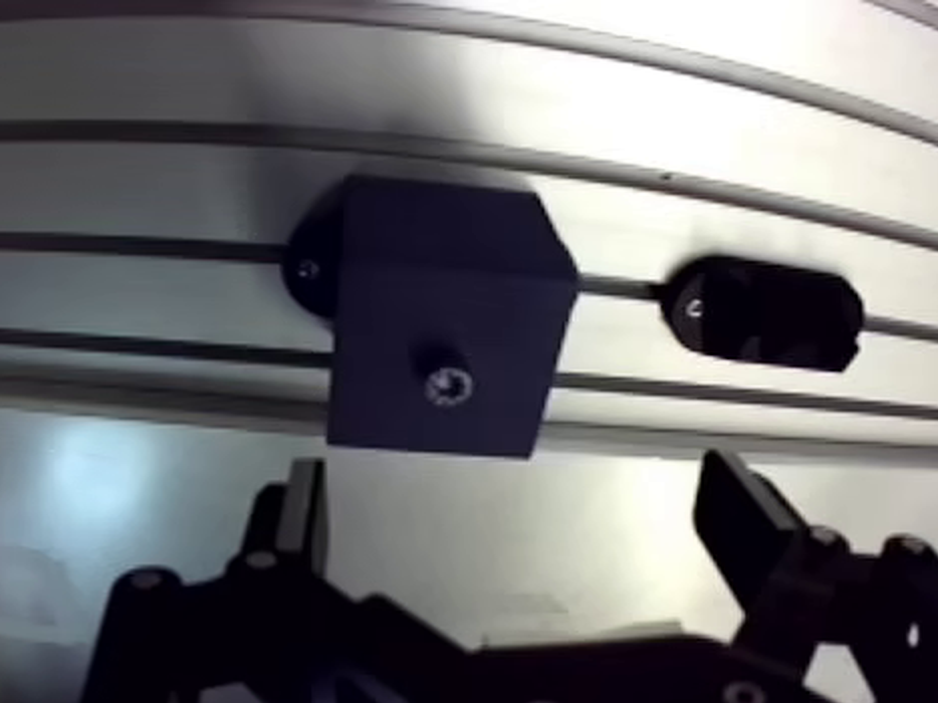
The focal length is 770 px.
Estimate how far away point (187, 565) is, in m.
0.40
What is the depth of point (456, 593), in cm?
41.6
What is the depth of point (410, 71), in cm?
25.8
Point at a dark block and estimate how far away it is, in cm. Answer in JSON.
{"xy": [456, 284], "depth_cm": 23.4}
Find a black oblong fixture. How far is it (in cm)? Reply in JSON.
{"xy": [752, 310], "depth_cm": 29.0}
